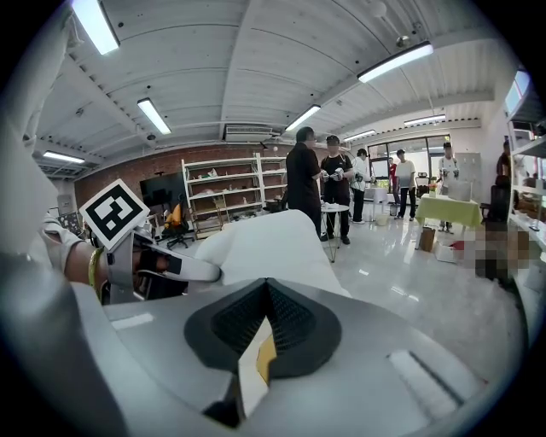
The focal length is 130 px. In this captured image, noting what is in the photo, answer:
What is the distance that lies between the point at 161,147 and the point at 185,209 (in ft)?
6.563

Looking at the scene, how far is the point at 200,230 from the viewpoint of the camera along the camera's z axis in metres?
3.040

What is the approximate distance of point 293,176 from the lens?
1292mm

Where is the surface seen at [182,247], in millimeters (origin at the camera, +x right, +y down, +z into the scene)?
(-1932, 679, 2456)

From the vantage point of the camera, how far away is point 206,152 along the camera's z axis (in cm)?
334.3

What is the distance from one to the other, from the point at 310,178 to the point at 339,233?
1.215m

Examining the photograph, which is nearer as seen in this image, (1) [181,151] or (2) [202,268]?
(2) [202,268]

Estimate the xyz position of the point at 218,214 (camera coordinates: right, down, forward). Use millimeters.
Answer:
(-1243, -33, 2966)

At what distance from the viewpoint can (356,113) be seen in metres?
2.572

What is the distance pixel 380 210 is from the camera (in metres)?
2.891

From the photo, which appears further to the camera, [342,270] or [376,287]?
[342,270]

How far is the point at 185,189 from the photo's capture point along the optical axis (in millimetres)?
2782

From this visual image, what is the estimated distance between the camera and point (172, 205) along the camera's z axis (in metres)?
2.915

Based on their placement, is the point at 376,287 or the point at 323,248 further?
the point at 323,248

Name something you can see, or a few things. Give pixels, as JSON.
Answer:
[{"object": "pillow", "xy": [264, 242]}]

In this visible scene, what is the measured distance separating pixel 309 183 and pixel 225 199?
2.979 meters

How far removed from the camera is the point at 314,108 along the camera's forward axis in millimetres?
2034

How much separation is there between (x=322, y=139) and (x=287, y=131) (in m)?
1.561
